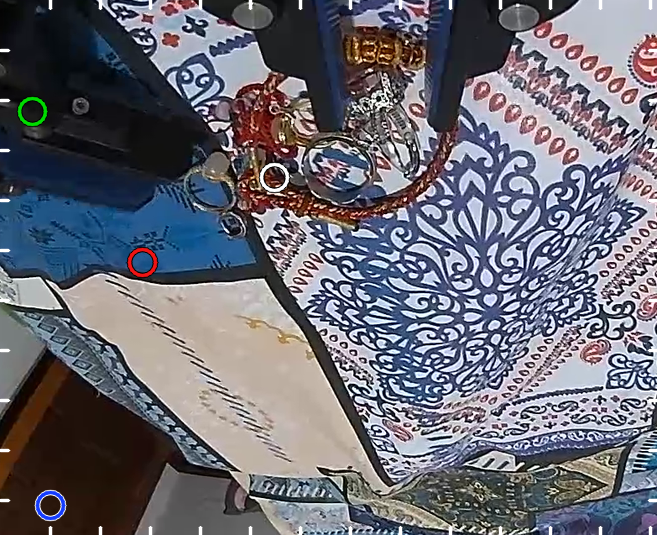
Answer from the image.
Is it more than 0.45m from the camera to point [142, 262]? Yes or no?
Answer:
no
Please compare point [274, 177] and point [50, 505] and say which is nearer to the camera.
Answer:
point [274, 177]
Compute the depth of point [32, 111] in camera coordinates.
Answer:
0.093m
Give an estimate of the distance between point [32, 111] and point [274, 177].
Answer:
0.079m
